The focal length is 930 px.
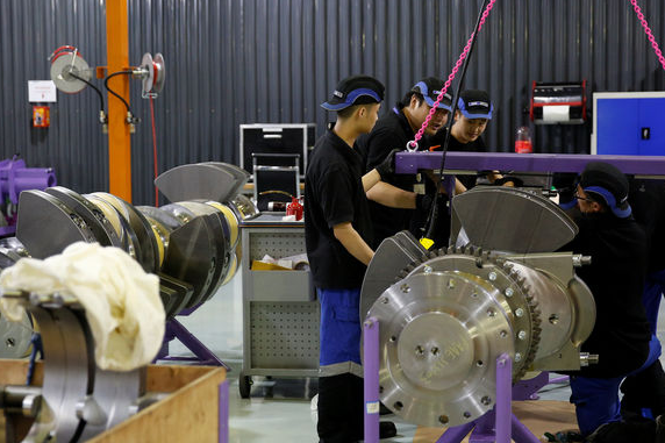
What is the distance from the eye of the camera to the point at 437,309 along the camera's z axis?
2531 millimetres

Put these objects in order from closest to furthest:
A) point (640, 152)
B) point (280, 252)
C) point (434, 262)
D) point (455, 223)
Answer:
point (434, 262), point (455, 223), point (280, 252), point (640, 152)

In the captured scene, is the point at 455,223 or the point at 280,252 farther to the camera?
the point at 280,252

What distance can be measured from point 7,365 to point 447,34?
829 centimetres

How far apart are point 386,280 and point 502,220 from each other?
0.42 m

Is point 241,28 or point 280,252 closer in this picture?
point 280,252

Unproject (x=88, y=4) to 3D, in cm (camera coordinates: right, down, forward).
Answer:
(-266, -238, 1008)

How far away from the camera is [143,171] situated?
10.2 m

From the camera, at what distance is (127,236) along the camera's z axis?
3493 millimetres

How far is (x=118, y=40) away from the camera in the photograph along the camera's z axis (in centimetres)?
654

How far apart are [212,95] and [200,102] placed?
0.15 m

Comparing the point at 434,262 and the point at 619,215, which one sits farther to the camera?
the point at 619,215

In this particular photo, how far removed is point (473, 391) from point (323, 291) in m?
1.21

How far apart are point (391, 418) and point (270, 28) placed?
6.33 m

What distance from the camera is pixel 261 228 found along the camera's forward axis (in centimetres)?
477

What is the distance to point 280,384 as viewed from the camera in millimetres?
4989

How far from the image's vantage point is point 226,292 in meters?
7.93

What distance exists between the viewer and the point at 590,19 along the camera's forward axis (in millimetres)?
9340

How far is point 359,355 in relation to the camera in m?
3.62

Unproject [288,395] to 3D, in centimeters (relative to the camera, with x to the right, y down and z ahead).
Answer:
(-22, 89, 476)

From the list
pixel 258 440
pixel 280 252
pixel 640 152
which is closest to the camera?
pixel 258 440

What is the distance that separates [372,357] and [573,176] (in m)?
1.62

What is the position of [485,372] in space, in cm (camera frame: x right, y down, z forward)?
(42, 41, 253)
